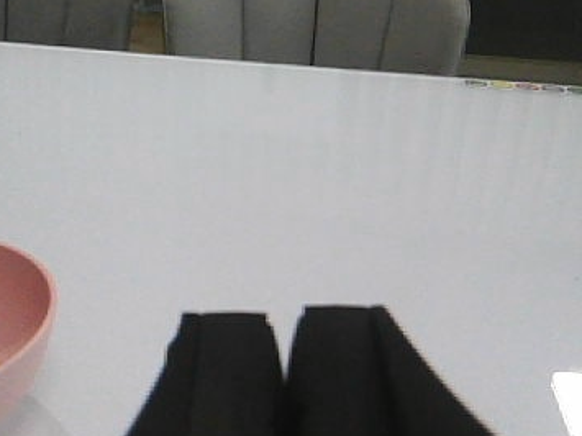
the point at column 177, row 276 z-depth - 0.492 m
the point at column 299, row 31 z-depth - 1.303 m
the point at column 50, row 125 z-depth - 0.690 m
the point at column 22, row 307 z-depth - 0.386 m
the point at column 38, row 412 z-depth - 0.378 m
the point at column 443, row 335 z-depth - 0.461 m
